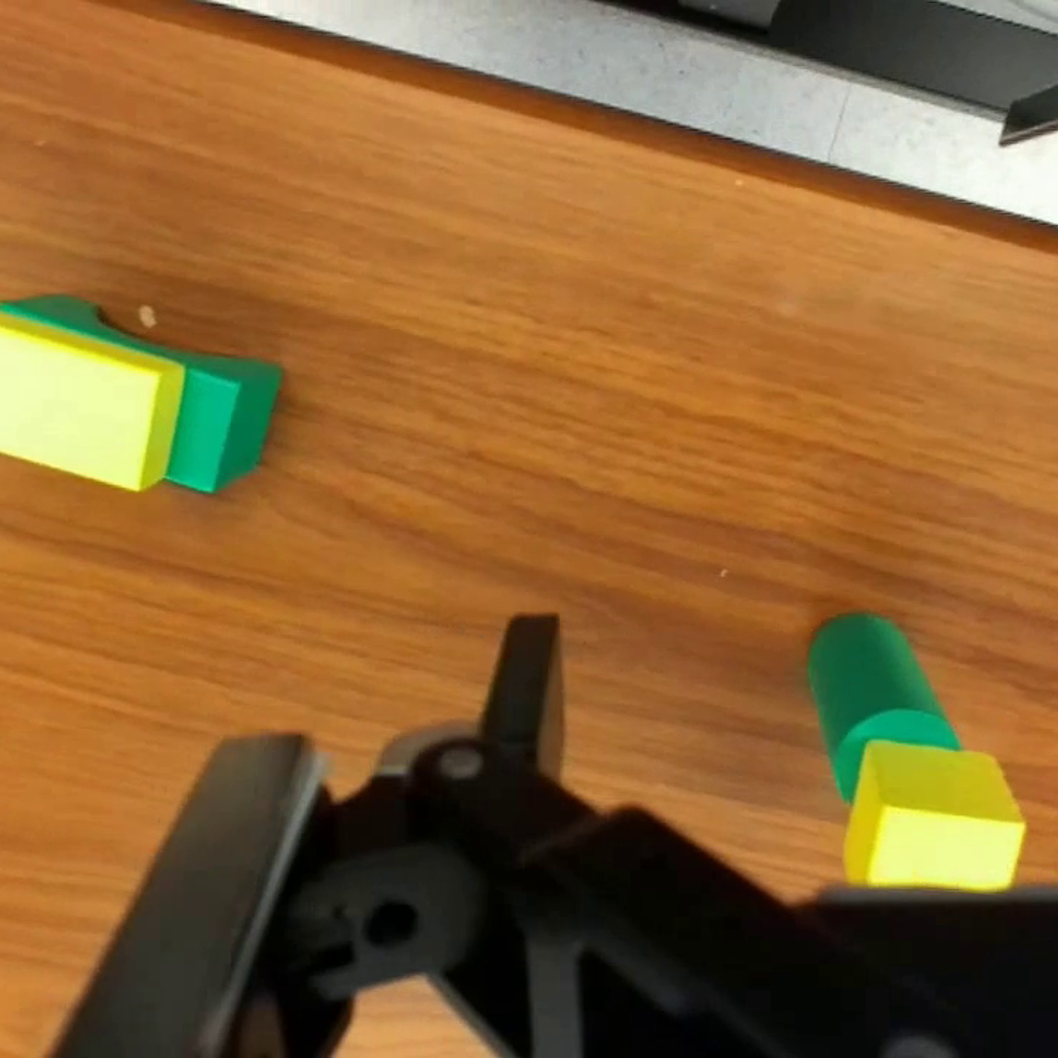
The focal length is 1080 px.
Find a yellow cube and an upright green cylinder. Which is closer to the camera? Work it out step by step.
Yellow cube: pixel (942, 825), depth: about 22.1 cm
Upright green cylinder: pixel (869, 678), depth: about 26.6 cm
Compare the depths: 22.1 < 26.6
Closer: yellow cube
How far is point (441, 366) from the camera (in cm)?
28.8
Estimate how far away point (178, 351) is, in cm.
26.8
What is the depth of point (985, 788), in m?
0.231
